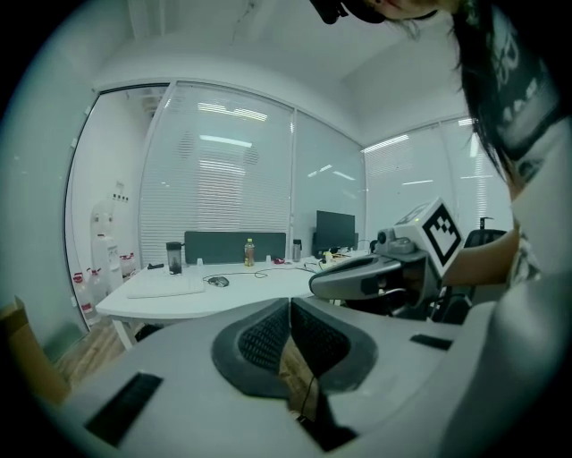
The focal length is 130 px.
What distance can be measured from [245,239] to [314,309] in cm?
100.9

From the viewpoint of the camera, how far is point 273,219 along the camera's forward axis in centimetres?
117.7

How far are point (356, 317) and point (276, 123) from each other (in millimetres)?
1553

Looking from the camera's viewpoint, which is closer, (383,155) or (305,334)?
(305,334)

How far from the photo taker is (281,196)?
120.3 centimetres

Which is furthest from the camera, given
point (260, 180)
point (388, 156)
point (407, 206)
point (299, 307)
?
point (388, 156)

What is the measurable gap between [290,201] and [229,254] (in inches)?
28.01

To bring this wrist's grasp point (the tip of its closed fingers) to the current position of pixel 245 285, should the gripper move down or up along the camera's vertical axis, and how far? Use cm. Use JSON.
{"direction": "down", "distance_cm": 24.5}

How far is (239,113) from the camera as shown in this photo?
3.208 ft

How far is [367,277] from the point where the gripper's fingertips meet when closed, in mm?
78

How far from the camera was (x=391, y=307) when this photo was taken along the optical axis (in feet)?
0.412

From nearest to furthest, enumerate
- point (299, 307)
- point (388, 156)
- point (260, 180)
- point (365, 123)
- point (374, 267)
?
point (299, 307)
point (374, 267)
point (260, 180)
point (388, 156)
point (365, 123)

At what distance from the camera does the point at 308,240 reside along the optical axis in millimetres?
1353

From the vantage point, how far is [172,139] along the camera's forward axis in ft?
2.458

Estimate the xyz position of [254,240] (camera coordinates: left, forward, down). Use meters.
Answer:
(0.264, 1.067, 0.088)

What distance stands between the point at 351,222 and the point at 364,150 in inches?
50.60

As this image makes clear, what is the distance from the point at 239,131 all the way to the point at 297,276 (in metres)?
1.269

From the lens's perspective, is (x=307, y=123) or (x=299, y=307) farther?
(x=307, y=123)

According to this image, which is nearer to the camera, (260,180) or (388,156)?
(260,180)

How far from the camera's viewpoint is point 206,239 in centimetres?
90.0

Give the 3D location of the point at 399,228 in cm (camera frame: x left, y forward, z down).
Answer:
(-14.5, 14.5, -0.1)

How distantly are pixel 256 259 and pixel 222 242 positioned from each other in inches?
12.07

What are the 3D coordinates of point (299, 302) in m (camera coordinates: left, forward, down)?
(-0.010, 0.099, 0.058)

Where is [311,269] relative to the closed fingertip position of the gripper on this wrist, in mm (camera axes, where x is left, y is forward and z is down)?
(-172, 849, 245)

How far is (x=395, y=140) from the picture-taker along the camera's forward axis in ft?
4.364

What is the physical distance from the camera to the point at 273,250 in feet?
3.765

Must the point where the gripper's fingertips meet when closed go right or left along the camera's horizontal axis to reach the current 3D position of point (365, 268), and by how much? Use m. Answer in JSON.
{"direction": "right", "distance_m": 0.081}
